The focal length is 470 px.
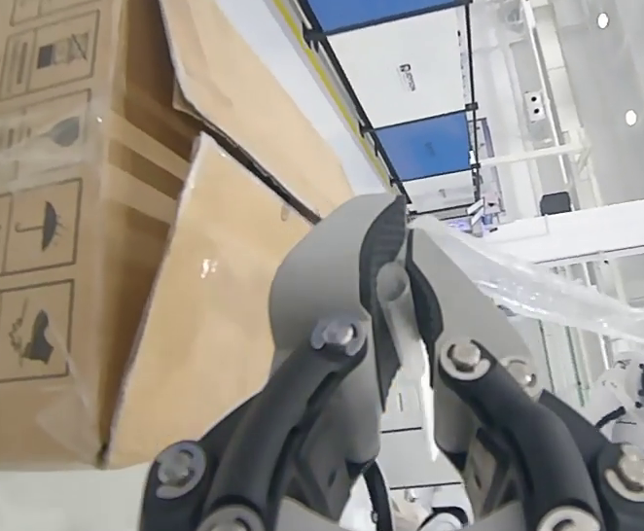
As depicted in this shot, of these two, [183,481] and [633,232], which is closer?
[183,481]

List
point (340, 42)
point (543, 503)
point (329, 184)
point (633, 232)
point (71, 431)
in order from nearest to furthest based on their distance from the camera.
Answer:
1. point (543, 503)
2. point (71, 431)
3. point (329, 184)
4. point (340, 42)
5. point (633, 232)

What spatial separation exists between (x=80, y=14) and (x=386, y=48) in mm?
3311

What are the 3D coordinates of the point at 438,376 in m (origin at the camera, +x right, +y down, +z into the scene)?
(0.022, 0.021, 0.087)

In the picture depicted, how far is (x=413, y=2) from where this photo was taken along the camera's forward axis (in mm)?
2738

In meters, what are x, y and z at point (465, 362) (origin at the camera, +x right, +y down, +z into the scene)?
(0.026, 0.018, 0.083)

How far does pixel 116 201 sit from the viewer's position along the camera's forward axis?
186 mm

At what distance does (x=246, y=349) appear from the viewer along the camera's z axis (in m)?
0.24

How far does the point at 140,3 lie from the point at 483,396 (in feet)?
0.72

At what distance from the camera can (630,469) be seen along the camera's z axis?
64 mm

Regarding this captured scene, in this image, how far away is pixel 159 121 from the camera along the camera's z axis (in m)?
0.21

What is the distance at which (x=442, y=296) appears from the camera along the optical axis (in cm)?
10.2

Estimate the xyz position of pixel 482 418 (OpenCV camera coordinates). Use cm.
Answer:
(2.7, 2.6, 7.8)

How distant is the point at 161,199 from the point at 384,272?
0.13 metres

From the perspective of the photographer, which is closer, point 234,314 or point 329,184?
point 234,314

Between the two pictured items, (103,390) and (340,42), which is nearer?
(103,390)

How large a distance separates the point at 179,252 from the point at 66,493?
0.848 ft

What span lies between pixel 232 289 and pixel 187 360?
3.8cm

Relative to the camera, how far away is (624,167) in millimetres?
5344

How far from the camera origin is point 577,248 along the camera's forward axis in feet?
15.59

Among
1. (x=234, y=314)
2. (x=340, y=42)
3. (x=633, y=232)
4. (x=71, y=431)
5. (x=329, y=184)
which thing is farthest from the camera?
(x=633, y=232)

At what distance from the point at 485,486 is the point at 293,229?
20.4 cm

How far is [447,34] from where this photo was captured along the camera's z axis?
2.98m
